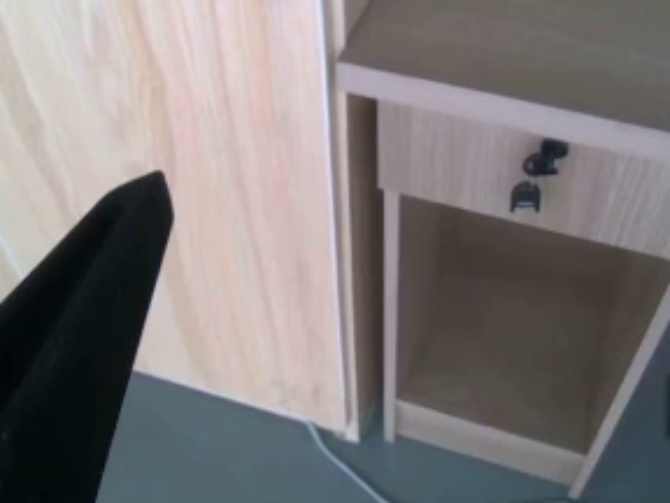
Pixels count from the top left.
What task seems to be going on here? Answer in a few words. Possibly approaching a cabinet drawer
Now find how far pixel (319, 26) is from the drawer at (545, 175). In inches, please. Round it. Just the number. 8
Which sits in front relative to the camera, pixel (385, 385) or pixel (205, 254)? pixel (205, 254)
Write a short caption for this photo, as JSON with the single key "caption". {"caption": "Small wooden cabinet with keys hanging from its drawer lock"}
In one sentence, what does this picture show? A small wooden cabinet with a drawer and an open compartment stands beside a light wood panel on a grey floor, with a black gripper finger at the left.
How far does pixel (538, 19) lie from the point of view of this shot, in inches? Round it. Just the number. 22
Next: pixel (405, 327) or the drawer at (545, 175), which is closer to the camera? drawer at (545, 175)
